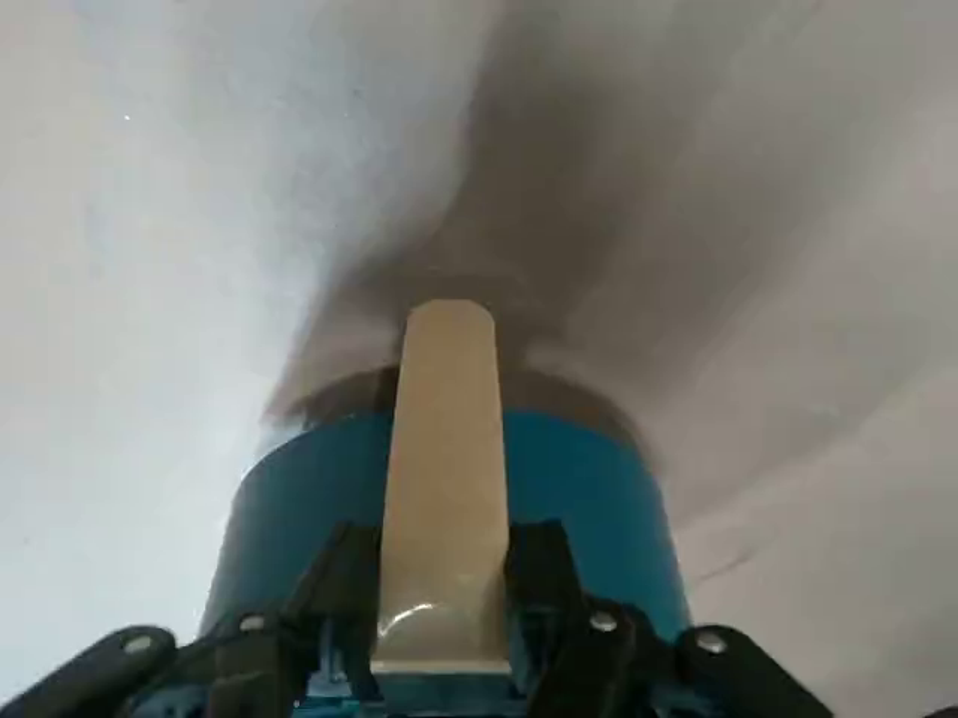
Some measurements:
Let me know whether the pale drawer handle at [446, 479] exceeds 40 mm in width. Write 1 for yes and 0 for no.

0

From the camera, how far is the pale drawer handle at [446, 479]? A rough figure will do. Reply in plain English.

The camera is 139 mm from the pale drawer handle at [446, 479].

